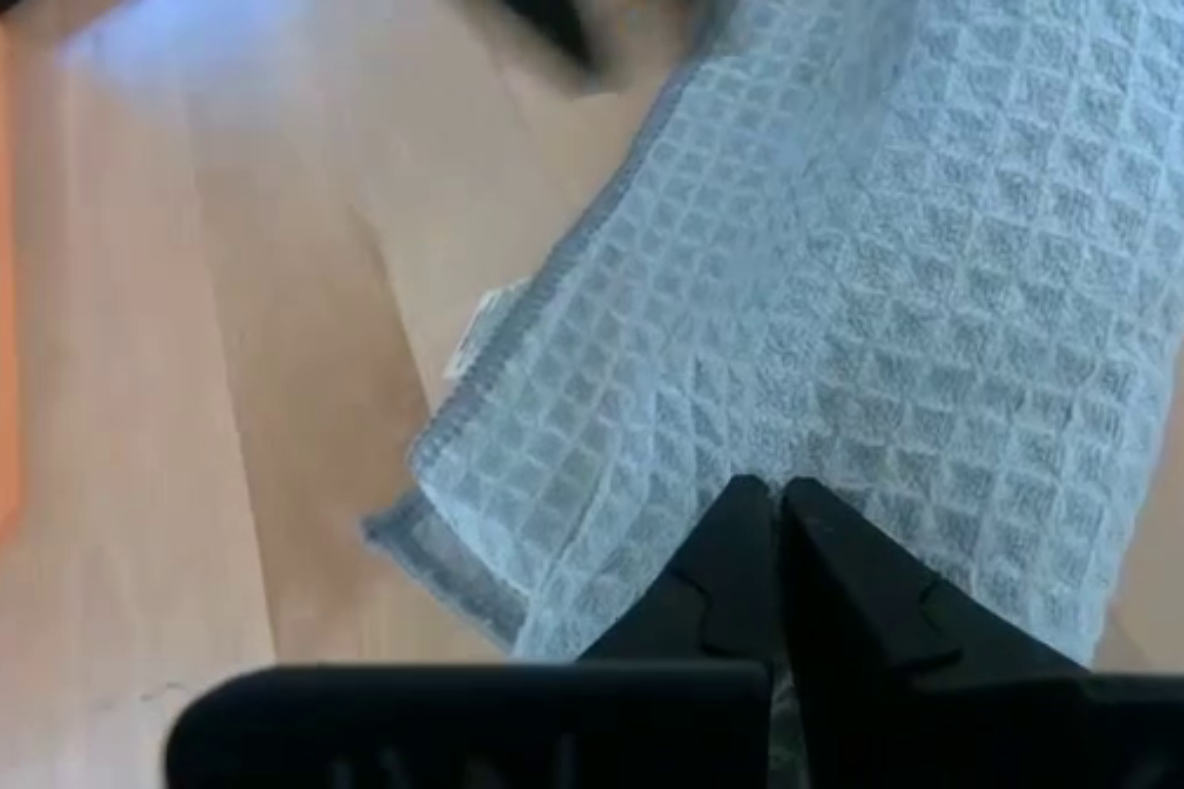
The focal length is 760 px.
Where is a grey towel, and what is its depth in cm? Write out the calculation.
Position in the image: (858, 297)
Edge pixels: (588, 212), (1172, 373)
Size in pixels = √((1172 - 588)² + (373 - 212)²) = 606 px
Real size ≈ 11.4 cm
Depth = focal length × real size / size in pixels = 760 × 11.4 / 606 = 14.3 cm
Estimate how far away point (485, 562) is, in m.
0.140
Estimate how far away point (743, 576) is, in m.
0.070
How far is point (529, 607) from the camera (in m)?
0.136
